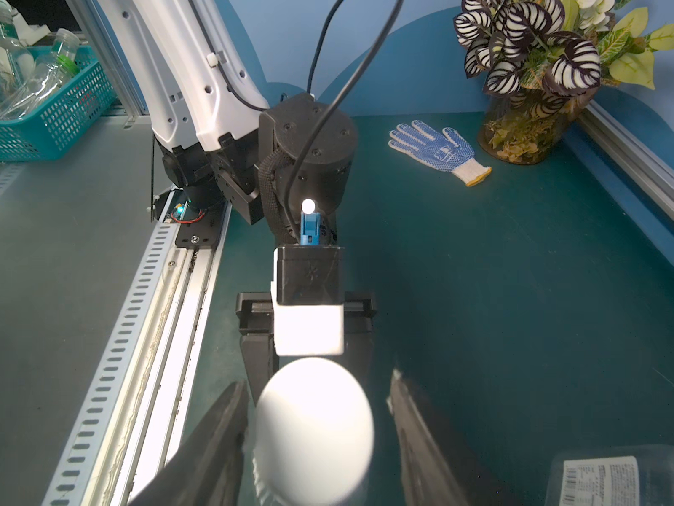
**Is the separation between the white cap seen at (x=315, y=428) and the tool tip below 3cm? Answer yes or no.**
yes

